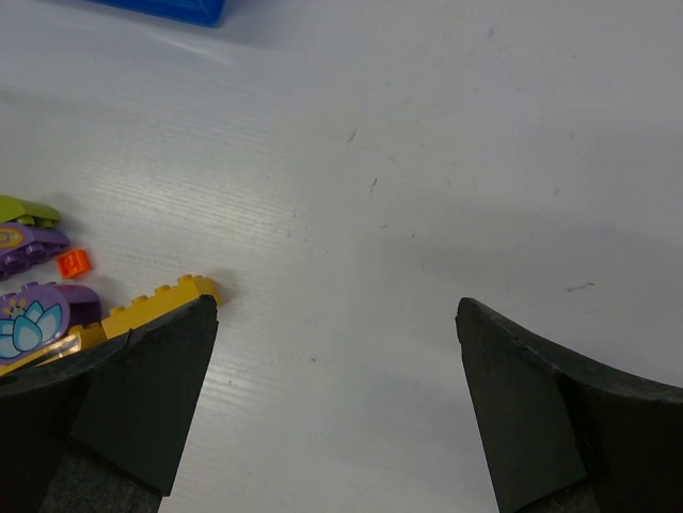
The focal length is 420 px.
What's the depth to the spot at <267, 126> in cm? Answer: 29.1 centimeters
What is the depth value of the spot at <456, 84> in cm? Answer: 28.6 centimeters
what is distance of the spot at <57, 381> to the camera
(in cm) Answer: 7.6 centimeters
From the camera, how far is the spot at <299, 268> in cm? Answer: 28.2 centimeters
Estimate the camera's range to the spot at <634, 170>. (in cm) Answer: 27.5 centimeters
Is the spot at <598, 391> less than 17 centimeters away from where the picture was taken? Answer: Yes
